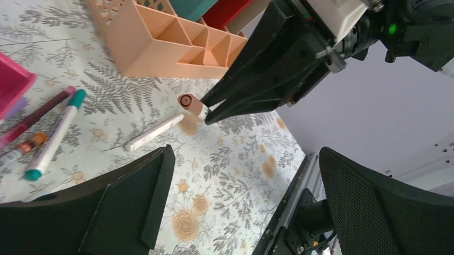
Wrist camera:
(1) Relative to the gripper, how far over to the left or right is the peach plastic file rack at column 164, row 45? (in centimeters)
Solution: That's 12.2 cm to the left.
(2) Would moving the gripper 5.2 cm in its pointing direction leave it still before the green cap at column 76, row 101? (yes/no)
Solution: Yes
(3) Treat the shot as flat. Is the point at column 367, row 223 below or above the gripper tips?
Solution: The point at column 367, row 223 appears below the gripper tips in the shot.
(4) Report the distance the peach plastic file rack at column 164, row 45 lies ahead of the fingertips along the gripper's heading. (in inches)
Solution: About 9.2 in, forward only.
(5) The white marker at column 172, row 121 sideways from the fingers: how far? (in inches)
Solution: 4.8 in to the left to line up with the white marker at column 172, row 121.
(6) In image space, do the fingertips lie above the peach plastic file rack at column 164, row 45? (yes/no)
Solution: No.
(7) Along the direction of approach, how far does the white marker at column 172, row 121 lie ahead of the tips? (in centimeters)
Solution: Approximately 17.7 cm.
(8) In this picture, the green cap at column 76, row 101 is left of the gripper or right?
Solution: My answer: left.
